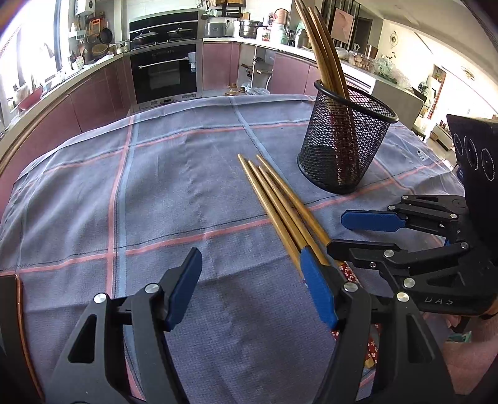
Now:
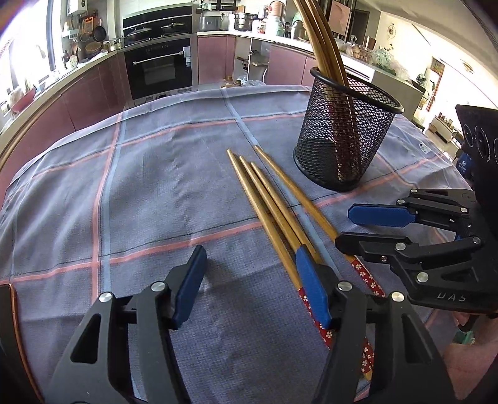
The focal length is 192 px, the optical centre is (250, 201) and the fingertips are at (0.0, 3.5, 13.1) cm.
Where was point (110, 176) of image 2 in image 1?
[125, 174]
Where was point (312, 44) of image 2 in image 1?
[316, 60]
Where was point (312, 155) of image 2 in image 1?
[315, 161]
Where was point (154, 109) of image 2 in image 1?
[166, 114]
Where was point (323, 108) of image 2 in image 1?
[325, 118]
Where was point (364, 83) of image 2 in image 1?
[364, 94]
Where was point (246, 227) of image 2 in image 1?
[255, 223]
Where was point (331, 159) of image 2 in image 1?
[332, 164]
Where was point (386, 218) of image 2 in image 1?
[377, 223]
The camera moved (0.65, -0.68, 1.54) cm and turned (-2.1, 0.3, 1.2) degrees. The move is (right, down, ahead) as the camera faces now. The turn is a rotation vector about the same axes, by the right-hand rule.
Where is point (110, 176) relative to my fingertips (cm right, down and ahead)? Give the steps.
Match in image 1: (125, 174)
Lens distortion: too large to triangulate
Depth by eye ≈ 15.5 cm
Right of the camera ≈ -14.1 cm
Down from the camera ≈ -2.6 cm
Offset = (right, down, depth) - fingertips = (-14.1, -2.6, 15.5) - (0.0, 3.5, 13.1) = (-14.1, -6.1, 2.4) cm
If I closed now, would that point be between the fingertips? no
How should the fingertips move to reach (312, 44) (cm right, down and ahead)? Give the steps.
Match in image 1: (316, 60)
Lens distortion: too large to triangulate
Depth by eye ≈ 12.2 cm
Right of the camera ≈ 5.5 cm
Down from the camera ≈ -14.1 cm
Offset = (right, down, depth) - fingertips = (5.5, -14.1, 12.2) - (0.0, 3.5, 13.1) = (5.5, -17.6, -0.9) cm
If I closed now, would that point be between the fingertips? no
